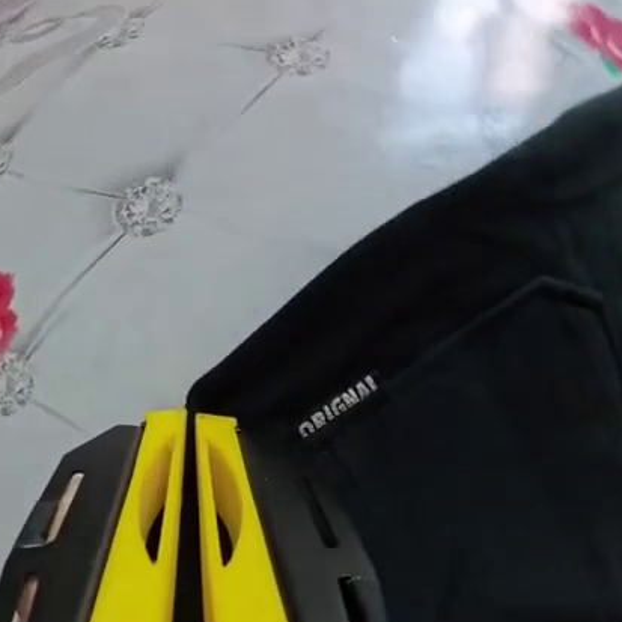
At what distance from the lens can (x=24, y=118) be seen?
189 mm

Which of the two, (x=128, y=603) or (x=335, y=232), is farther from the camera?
(x=335, y=232)

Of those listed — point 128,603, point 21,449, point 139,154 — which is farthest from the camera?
point 139,154

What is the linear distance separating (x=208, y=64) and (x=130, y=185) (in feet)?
0.255

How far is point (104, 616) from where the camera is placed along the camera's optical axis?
0.050m

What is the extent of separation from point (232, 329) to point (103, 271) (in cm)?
6.2

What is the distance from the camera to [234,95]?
18.9cm

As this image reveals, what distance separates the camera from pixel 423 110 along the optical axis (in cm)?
18.9

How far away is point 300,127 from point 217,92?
4.4 cm

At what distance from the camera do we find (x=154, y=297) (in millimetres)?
163

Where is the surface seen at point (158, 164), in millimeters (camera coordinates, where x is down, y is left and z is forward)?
(-68, 64, 179)

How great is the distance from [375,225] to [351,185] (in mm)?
20

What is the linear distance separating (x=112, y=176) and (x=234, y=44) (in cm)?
9.5

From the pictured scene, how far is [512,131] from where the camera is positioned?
0.189 metres

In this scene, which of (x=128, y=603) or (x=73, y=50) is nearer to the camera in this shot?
(x=128, y=603)

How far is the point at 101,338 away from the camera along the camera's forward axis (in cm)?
15.8

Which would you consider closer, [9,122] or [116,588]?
[116,588]

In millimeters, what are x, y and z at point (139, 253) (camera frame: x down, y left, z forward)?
(-26, 70, 167)

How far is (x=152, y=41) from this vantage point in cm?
20.1

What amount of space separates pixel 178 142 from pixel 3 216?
0.094 metres

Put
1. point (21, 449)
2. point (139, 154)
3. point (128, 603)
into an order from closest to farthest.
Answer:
1. point (128, 603)
2. point (21, 449)
3. point (139, 154)

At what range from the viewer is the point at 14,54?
0.670 ft

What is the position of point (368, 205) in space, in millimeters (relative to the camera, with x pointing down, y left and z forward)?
(-43, -24, 174)
